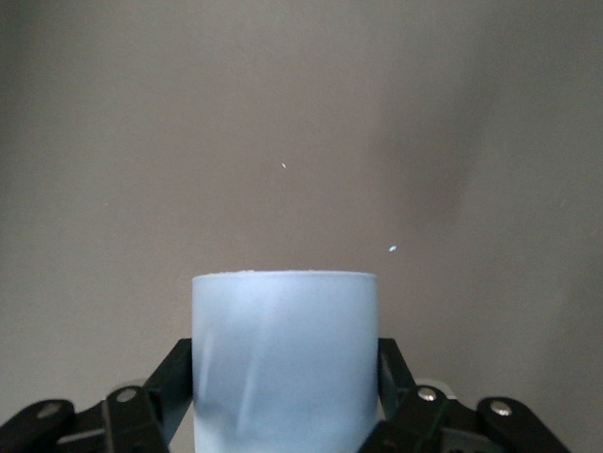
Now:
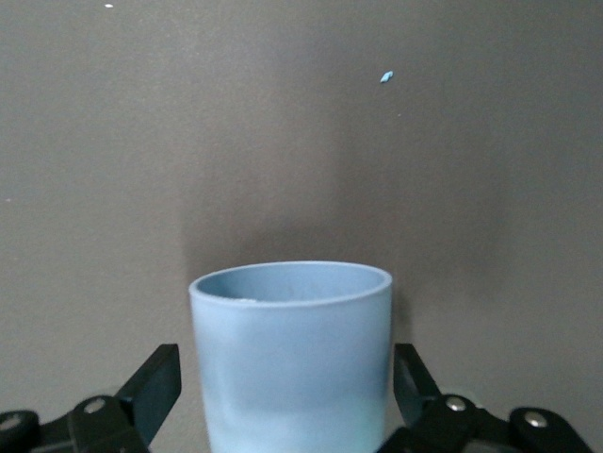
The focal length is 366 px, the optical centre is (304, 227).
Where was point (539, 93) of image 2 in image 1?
[451, 281]
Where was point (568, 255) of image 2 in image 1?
[430, 350]
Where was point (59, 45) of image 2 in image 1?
[250, 173]
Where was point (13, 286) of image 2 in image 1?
[193, 271]
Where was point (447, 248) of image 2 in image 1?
[382, 328]
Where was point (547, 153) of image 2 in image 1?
[442, 307]
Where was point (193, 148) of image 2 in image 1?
[293, 245]
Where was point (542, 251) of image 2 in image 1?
[420, 345]
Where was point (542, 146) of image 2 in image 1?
[441, 303]
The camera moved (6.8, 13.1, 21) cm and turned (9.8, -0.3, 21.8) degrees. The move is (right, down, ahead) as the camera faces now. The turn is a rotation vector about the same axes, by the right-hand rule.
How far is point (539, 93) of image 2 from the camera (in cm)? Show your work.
In image 1: (451, 281)
Lens distortion: small
With the camera's turn undone = (451, 281) rotated by (-9.8, 0.3, -21.8) degrees = (479, 284)
Parallax in y = 284 − 93 = 191 px
Pixels from centre = 284 − 227 = 57 px
Depth = (focal length × move down − pixels from centre × move ahead) / parallax = (366 × 13.1 − 57 × 21) / 191 = (4794.6 − 1197) / 191 = 3597.6 / 191 = 18.8 cm
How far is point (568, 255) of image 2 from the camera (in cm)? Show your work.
In image 1: (430, 350)
Lens distortion: small
With the camera's turn undone = (430, 350) rotated by (-9.8, 0.3, -21.8) degrees = (492, 362)
Parallax in y = 362 − 255 = 107 px
Pixels from centre = 362 − 227 = 135 px
Depth = (focal length × move down − pixels from centre × move ahead) / parallax = (366 × 13.1 − 135 × 21) / 107 = (4794.6 − 2835) / 107 = 1959.6 / 107 = 18.3 cm
